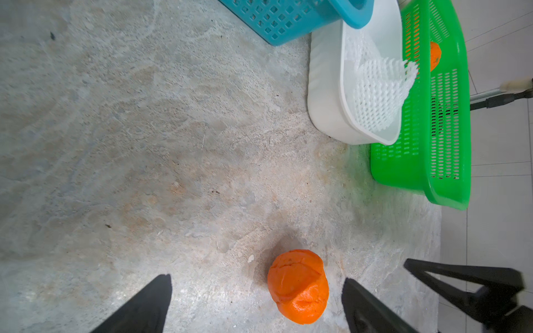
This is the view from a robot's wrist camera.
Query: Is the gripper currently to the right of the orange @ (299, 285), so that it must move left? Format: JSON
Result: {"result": false}
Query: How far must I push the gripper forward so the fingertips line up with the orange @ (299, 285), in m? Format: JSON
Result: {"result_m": 0.056}
